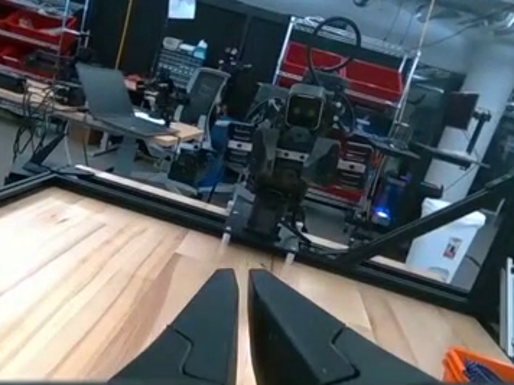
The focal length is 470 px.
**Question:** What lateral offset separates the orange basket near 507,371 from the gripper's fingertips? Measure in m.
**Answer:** right: 0.270

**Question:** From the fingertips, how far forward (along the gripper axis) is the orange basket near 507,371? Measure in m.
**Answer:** 0.254

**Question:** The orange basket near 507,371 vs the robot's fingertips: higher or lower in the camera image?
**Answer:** lower

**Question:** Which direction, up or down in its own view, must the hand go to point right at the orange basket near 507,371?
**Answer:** down

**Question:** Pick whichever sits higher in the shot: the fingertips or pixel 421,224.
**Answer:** pixel 421,224

